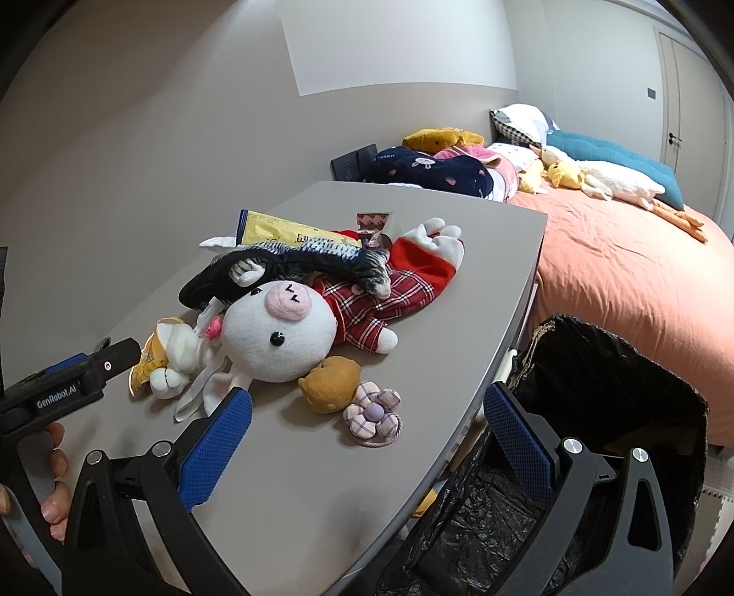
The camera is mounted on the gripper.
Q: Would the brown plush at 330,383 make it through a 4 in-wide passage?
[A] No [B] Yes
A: B
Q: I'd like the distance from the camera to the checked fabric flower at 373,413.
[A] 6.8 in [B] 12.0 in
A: A
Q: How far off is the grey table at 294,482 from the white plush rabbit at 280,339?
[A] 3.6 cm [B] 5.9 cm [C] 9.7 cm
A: C
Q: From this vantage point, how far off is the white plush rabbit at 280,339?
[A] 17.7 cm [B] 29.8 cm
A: A
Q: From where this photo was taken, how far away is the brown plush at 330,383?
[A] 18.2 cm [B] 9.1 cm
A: A
